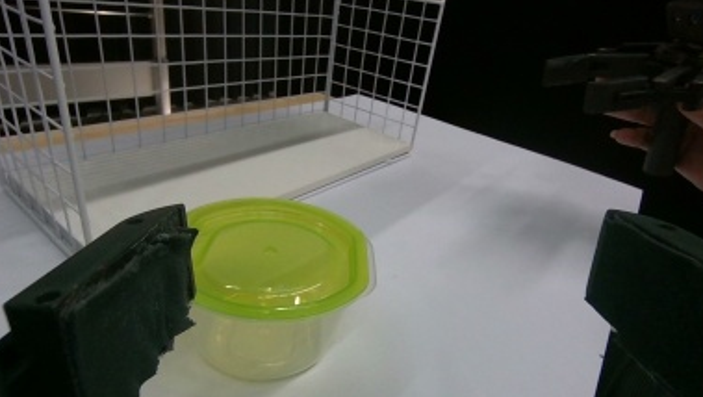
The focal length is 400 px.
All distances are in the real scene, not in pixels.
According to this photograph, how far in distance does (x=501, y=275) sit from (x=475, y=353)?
98 millimetres

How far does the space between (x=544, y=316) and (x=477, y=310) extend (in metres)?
0.05

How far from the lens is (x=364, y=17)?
0.70 m

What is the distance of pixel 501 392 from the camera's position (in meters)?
0.23

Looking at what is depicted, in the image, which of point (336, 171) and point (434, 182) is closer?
point (336, 171)

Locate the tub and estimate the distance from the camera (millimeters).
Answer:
[279,282], 189 millimeters

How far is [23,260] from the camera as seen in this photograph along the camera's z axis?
25.8 cm

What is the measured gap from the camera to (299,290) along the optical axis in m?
0.19

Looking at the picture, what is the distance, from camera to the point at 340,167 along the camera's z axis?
44.0 centimetres

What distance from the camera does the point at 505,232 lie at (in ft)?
1.29

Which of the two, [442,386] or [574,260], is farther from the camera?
[574,260]

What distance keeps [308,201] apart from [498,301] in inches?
7.48

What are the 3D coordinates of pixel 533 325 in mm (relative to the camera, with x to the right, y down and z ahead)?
(128, 90, 280)

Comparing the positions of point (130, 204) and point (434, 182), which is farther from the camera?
point (434, 182)

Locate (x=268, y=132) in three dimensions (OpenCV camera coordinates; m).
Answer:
(-0.102, -0.081, 0.497)

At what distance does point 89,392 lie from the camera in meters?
0.06

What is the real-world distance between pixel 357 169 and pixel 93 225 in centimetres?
26.1

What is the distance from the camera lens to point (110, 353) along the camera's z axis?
0.06 meters
